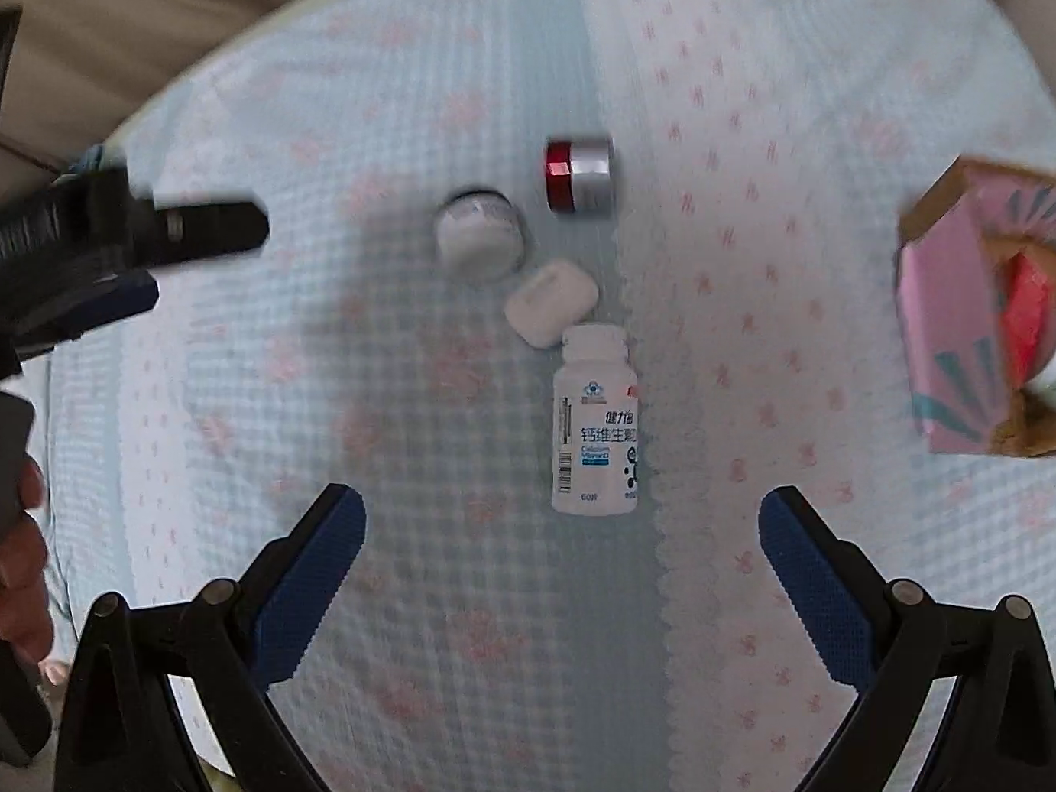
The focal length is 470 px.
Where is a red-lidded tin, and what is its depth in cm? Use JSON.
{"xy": [577, 164], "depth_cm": 26.0}
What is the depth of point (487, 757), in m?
0.234
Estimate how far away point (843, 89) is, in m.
0.279
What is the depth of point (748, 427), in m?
0.257
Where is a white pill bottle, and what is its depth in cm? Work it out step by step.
Location: (594, 384)
Opposite edges: (594, 515), (598, 324)
Size in the image = sqrt((598 - 594)**2 + (515 - 324)**2) = 191 px
Real size ~ 10.4 cm
Distance from the camera = focal length * real size / size in the image = 470 * 10.4 / 191 = 25.6 cm
